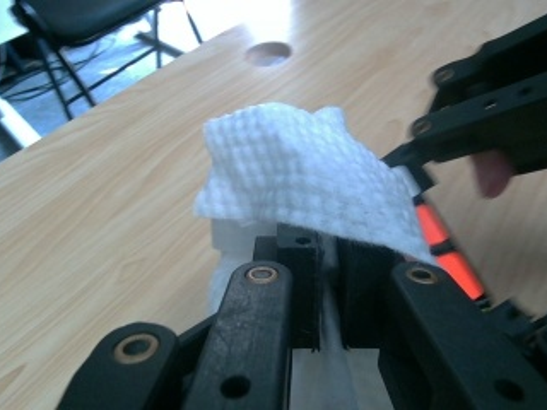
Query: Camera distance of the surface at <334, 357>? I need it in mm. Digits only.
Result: 85
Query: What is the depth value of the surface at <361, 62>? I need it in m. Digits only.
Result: 0.354
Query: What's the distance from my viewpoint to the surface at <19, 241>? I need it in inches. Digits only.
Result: 10.6
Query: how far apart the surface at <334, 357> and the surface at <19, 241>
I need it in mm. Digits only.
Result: 268
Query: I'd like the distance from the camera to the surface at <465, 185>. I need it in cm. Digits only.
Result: 24.4
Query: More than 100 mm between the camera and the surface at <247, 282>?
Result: No.
